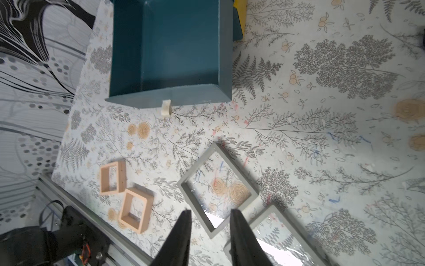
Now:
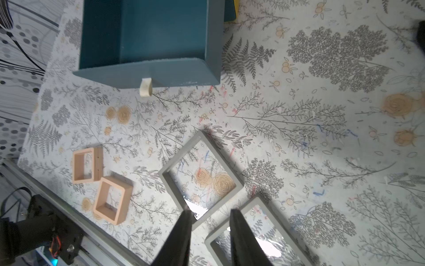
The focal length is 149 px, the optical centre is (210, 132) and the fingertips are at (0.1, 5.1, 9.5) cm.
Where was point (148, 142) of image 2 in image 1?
[166, 154]
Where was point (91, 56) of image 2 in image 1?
[118, 83]
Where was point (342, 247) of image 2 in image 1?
[364, 255]
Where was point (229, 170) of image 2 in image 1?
[244, 179]
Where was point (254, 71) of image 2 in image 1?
[262, 84]
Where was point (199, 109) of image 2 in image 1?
[212, 123]
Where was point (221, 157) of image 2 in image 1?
[235, 167]
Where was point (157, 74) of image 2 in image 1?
[176, 97]
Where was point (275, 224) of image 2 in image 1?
[292, 231]
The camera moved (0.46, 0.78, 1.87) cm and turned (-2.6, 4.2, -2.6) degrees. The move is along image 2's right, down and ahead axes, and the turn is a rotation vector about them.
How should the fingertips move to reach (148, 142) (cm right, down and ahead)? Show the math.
Same point in image 1: (166, 154)
Lens distortion: small
Corrected for the turn = (166, 154) rotated by (2.6, -4.2, 2.6) degrees = (153, 145)
Disparity in x = 153 − 148 = 5 px, too small to triangulate
Estimated depth ≈ 30.5 cm
Right of the camera ≈ -12.8 cm
Down from the camera ≈ 1.8 cm
From the fingertips = (right, down, depth) − fingertips = (-12.8, 1.8, 30.5) − (0.1, 5.1, 9.5) = (-12.9, -3.3, 21.0) cm
Would closing now pinch that exact spot? no
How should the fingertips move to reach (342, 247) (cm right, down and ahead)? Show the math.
Same point in image 1: (364, 255)
Lens distortion: small
Corrected for the turn = (364, 255) rotated by (2.6, -4.2, 2.6) degrees = (333, 242)
Disparity in x = 333 − 342 = -9 px, too small to triangulate
Estimated depth ≈ 19.3 cm
Right of the camera ≈ 17.3 cm
Down from the camera ≈ 14.0 cm
From the fingertips = (right, down, depth) − fingertips = (17.3, 14.0, 19.3) − (0.1, 5.1, 9.5) = (17.2, 8.9, 9.8) cm
Would closing now pinch that exact spot? no
